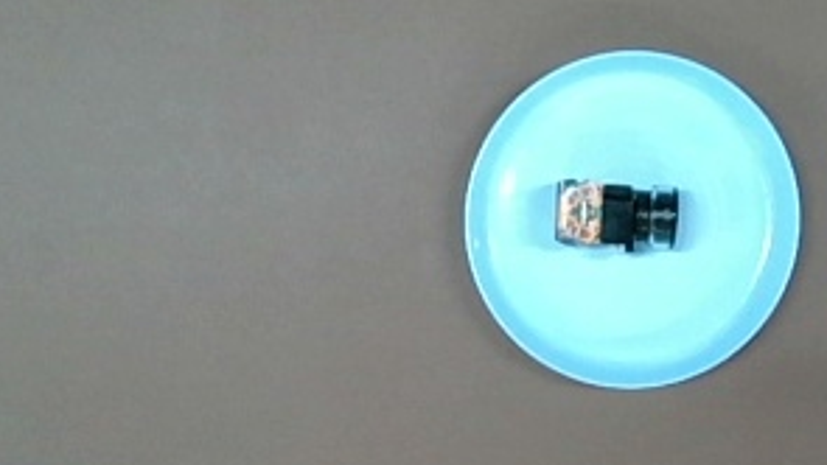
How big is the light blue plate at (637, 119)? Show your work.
Physical span ≈ 18.6 cm
Edges: (633, 51), (633, 387)
Span in the image = 387 − 51 = 336 px
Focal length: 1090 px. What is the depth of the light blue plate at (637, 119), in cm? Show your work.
Depth = focal length × physical span / span in the image = 1090 × 18.6 / 336 = 60.3 cm
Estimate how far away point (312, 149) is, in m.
0.61
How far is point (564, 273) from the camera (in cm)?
61.6
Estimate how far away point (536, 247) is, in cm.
61.4
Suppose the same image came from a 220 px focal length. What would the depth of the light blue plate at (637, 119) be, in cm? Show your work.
Depth = focal length × physical span / span in the image = 220 × 18.6 / 336 = 12.2 cm
